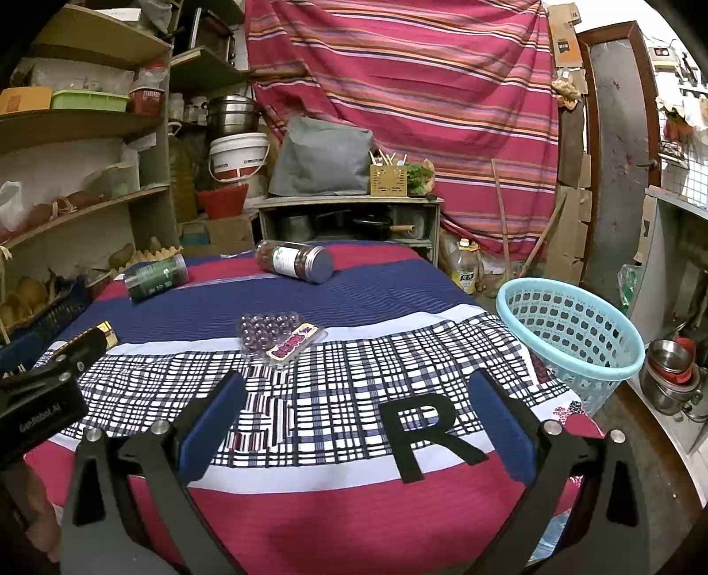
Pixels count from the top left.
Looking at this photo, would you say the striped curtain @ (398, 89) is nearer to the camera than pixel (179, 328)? nope
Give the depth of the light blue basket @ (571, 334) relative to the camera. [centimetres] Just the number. 37.2
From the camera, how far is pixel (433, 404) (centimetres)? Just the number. 20.6
